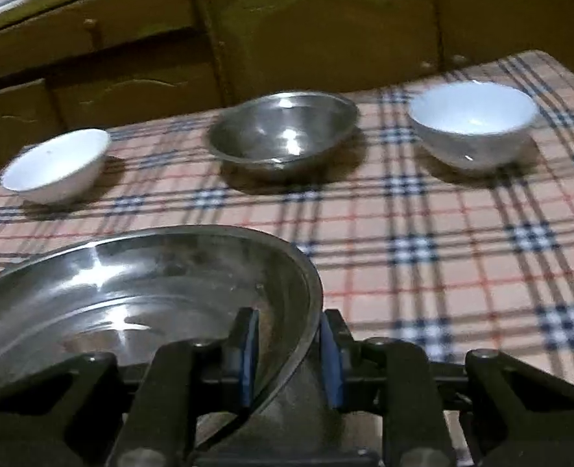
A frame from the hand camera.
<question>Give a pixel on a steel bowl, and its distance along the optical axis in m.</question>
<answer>284,134, 0.557 m</answer>
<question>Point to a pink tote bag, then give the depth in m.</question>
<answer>I can't answer that: there isn't a pink tote bag in the photo.</answer>
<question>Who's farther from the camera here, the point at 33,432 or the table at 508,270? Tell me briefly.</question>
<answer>The table at 508,270 is deeper.</answer>
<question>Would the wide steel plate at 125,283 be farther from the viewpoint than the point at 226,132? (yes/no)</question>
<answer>no</answer>
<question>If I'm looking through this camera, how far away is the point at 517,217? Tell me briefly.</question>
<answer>That's 0.384 m.</answer>
